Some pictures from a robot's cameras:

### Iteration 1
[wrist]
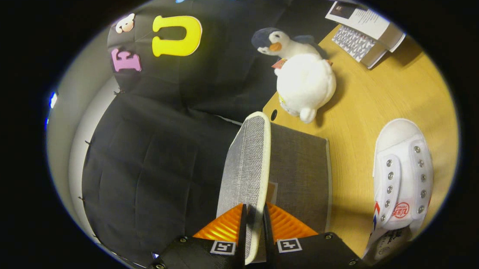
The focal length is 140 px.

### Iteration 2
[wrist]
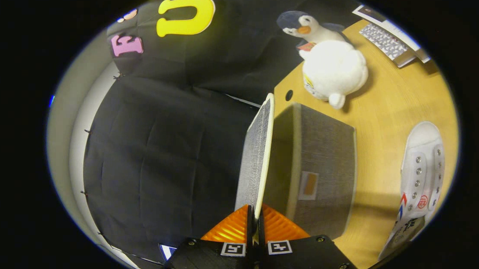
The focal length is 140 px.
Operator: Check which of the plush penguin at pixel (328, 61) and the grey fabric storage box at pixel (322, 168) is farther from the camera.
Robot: The plush penguin
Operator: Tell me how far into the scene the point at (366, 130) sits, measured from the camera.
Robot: ~195 millimetres
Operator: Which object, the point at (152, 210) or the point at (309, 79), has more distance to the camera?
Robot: The point at (152, 210)
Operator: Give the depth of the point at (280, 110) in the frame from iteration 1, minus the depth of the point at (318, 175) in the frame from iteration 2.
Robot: 412 millimetres
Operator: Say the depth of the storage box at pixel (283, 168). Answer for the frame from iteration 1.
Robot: ~184 millimetres
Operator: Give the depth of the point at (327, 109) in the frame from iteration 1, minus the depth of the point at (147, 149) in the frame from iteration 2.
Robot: -526 millimetres
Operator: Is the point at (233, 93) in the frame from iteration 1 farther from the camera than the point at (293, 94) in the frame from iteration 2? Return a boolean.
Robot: True
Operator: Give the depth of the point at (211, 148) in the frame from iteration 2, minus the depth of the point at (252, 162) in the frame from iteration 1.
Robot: 763 millimetres
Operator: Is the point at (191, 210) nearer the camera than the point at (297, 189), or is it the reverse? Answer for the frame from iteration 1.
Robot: The point at (297, 189)
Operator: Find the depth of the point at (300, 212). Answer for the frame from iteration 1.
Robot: ~161 millimetres
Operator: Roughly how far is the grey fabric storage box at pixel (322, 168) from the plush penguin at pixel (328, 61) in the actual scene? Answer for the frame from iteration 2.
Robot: ~237 millimetres
